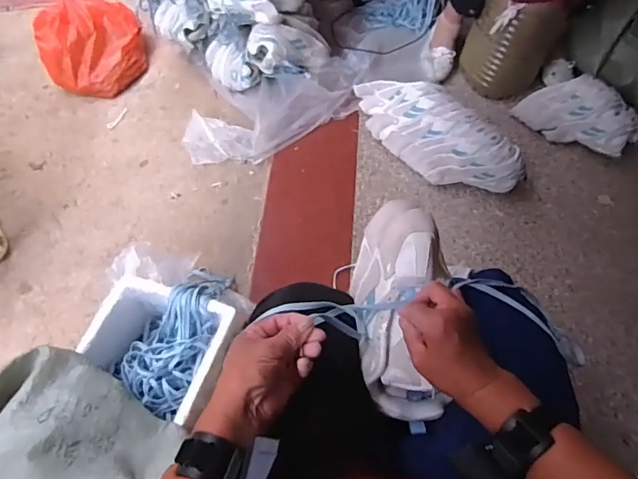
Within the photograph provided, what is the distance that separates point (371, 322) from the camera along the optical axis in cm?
53.8

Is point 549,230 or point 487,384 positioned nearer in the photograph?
point 487,384

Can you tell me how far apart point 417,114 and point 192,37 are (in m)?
0.63

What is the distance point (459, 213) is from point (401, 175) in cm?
16.9

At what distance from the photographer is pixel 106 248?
1.12m

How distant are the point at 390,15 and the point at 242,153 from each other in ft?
2.25

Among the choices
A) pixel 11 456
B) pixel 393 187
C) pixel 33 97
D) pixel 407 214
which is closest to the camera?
pixel 407 214

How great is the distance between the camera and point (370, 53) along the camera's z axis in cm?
136.7

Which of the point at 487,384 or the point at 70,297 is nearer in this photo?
the point at 487,384

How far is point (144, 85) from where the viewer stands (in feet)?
4.61

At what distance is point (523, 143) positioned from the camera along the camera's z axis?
1243 mm

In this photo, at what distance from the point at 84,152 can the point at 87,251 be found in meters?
0.32

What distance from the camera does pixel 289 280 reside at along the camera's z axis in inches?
40.85

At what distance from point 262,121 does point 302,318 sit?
86.1 centimetres

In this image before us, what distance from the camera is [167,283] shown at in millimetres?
909

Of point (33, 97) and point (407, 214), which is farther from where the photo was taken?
point (33, 97)

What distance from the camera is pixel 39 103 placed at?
55.07 inches

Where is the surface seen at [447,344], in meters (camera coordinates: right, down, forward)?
(0.121, 0.099, 0.448)

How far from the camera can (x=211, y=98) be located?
1.36m

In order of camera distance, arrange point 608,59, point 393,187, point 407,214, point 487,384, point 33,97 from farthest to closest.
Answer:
1. point 33,97
2. point 608,59
3. point 393,187
4. point 407,214
5. point 487,384

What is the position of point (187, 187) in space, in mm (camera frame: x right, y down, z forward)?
(-332, -130, 1196)

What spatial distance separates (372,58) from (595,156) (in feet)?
2.13

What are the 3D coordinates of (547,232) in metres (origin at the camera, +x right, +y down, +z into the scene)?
(0.527, -0.016, 1.097)
